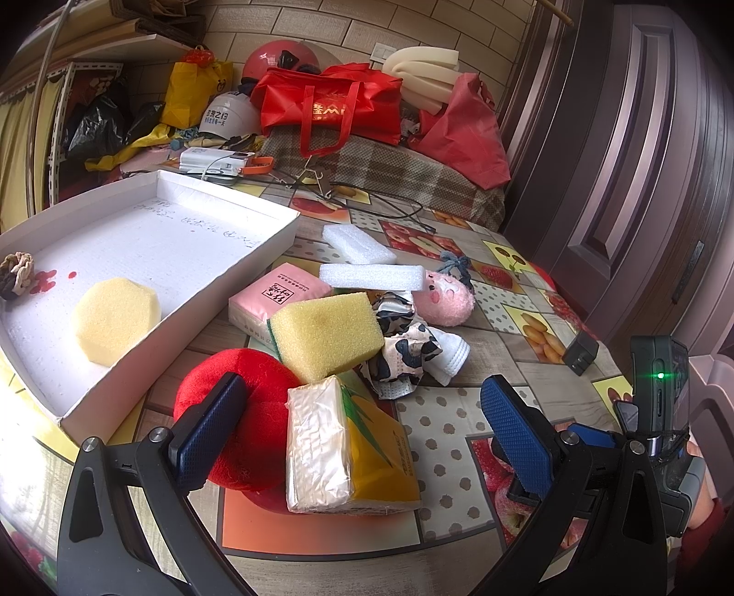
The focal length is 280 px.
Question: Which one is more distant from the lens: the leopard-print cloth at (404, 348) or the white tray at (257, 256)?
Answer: The white tray.

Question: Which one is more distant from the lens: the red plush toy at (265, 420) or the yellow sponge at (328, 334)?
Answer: The yellow sponge.

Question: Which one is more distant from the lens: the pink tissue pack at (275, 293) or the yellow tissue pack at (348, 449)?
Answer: The pink tissue pack.

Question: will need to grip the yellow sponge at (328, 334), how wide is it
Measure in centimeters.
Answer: 4.1 centimeters.

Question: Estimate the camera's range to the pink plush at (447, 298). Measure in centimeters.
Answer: 25.9 centimeters.

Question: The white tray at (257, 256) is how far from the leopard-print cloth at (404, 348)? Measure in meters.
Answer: 0.142 meters.

